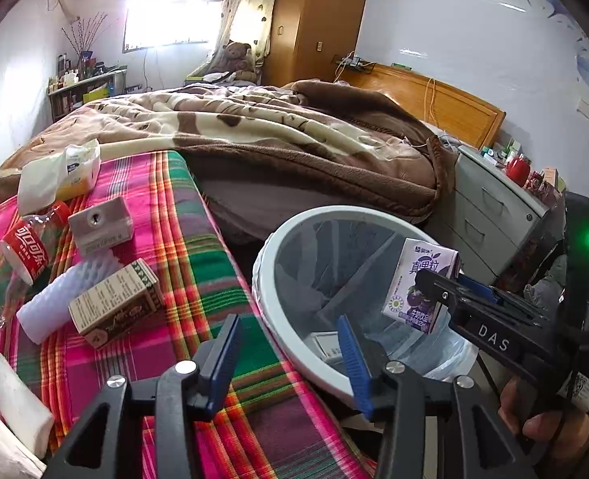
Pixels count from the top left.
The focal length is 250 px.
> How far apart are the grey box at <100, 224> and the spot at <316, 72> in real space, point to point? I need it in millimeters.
It's about 2047 millimetres.
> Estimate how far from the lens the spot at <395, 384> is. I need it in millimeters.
About 66 millimetres.
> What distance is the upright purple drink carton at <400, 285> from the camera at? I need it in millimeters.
191 millimetres from the camera.
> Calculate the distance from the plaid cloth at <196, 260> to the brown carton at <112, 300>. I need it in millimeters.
Around 86 millimetres, point to point.
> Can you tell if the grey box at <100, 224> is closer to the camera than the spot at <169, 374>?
No
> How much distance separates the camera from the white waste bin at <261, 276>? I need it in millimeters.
Estimated at 199 millimetres.
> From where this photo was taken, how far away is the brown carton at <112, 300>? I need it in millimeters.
Looks like 126 millimetres.
